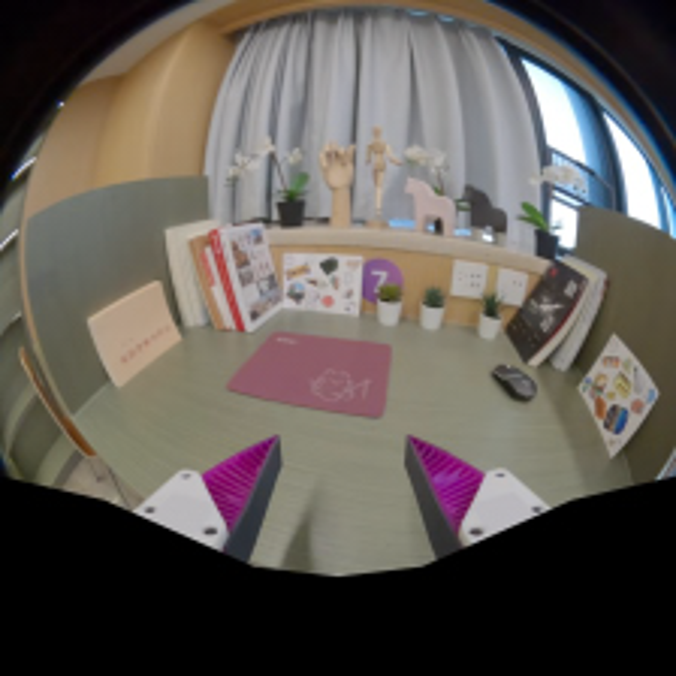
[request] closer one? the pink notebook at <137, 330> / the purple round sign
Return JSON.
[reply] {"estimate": "pink notebook"}
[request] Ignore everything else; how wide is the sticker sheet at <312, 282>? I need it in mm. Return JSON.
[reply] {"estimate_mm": 141}
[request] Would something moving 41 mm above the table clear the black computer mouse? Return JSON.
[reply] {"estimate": true}
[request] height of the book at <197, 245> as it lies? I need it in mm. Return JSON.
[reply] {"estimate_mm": 225}
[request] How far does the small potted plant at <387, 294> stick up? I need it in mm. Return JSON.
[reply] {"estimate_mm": 92}
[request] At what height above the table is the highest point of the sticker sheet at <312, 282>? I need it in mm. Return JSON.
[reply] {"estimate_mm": 134}
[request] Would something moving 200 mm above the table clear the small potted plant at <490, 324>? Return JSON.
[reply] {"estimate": true}
